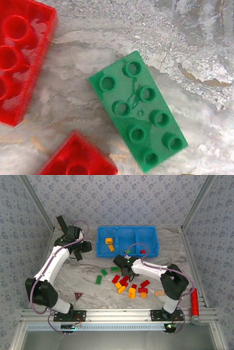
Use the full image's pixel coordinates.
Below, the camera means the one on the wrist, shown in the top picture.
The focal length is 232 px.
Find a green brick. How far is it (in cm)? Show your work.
Position in the image: (138, 110)
Opposite edges: (112, 64), (167, 159)
Size in the image = √((167 − 112)² + (159 − 64)²) = 110 px
True size ≈ 6.3 cm
Depth = focal length × true size / size in the image = 232 × 6.3 / 110 = 13.3 cm
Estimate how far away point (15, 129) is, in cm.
14.0
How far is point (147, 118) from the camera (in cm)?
13.0
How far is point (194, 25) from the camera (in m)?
0.149
